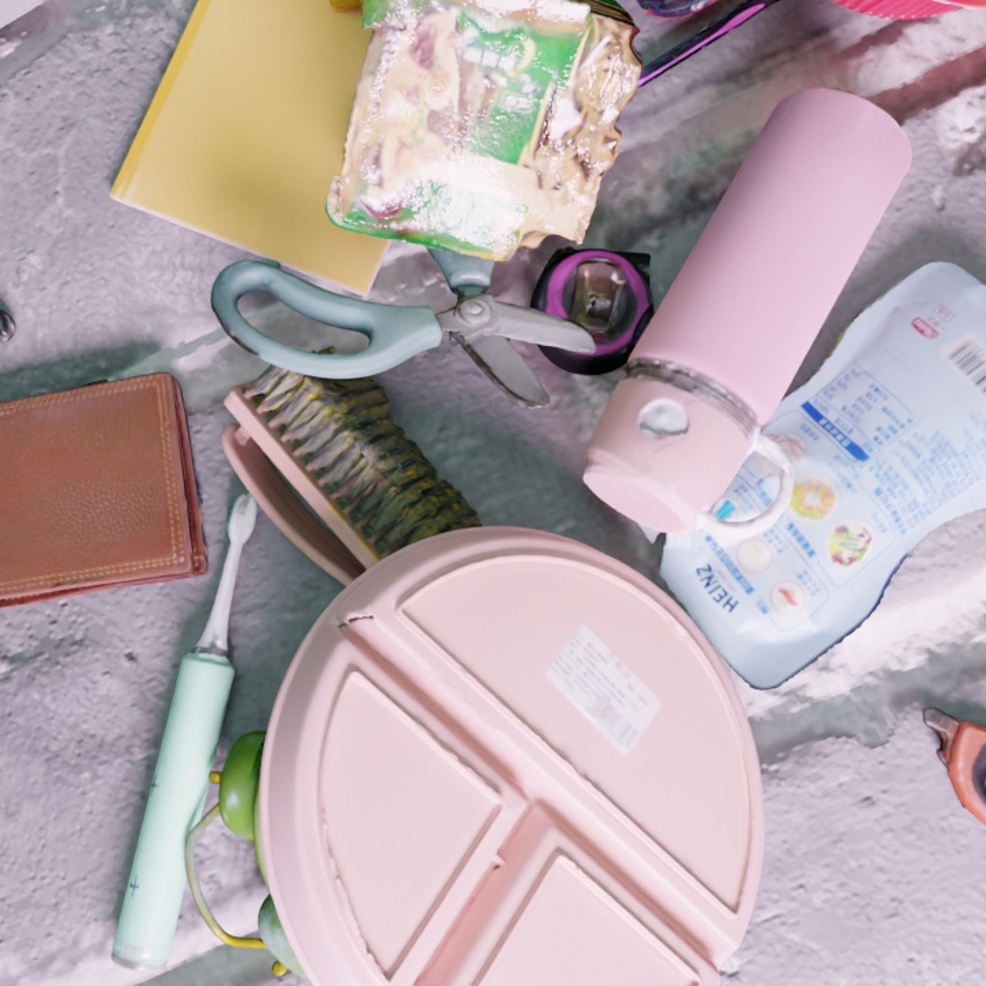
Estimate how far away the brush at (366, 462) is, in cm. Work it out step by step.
Opposite edges: (263, 372), (399, 551)
Real span parallel to the image plane ≈ 10.3 cm
Span in the image = √((399 - 263)² + (551 - 372)²) = 225 px
Focal length ≈ 1260 px
Depth = focal length · real span / span in the image = 1260 · 10.3 / 225 = 57.7 cm
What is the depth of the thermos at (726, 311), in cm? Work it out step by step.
Opposite edges: (865, 98), (627, 517)
Real span parallel to the image plane ≈ 20.8 cm
Span in the image = √((865 - 627)² + (517 - 98)²) = 482 px
Depth = focal length · real span / span in the image = 1260 · 20.8 / 482 = 54.4 cm
